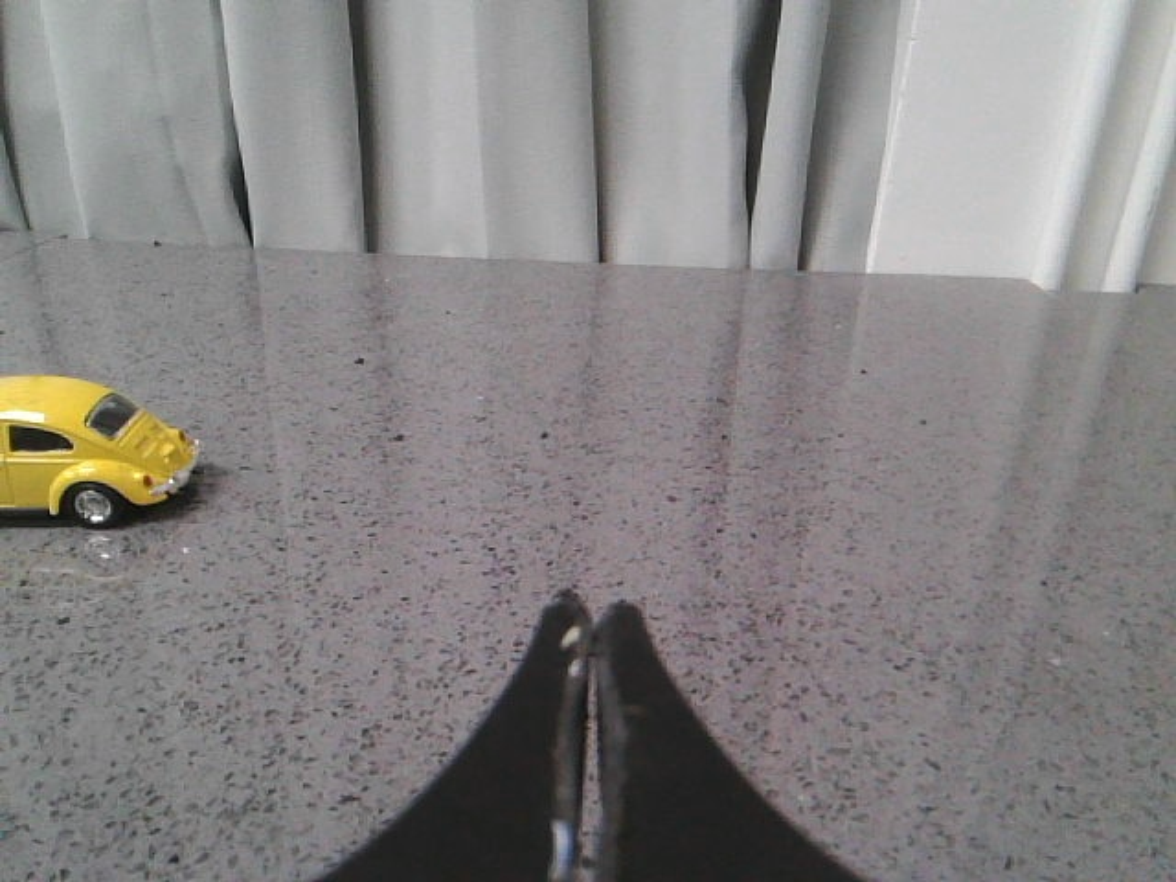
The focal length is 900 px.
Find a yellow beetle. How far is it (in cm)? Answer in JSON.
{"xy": [85, 471], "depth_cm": 29.9}
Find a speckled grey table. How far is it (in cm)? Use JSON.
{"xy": [827, 513], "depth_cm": 33.2}
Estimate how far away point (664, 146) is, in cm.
61.9
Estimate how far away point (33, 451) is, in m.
0.298
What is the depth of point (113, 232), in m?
0.634
